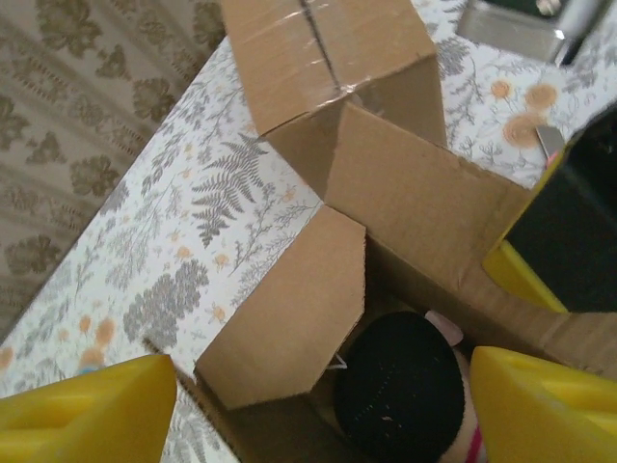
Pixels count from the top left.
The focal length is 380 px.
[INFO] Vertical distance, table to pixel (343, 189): 17.7 centimetres
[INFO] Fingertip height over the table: 27.6 centimetres
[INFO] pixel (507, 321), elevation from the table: 16.5 centimetres
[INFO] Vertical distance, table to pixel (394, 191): 18.9 centimetres
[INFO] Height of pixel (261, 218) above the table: 0.0 centimetres
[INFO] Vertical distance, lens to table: 37.0 centimetres
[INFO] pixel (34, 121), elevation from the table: 12.4 centimetres
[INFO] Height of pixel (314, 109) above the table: 16.4 centimetres
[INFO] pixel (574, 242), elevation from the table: 22.9 centimetres
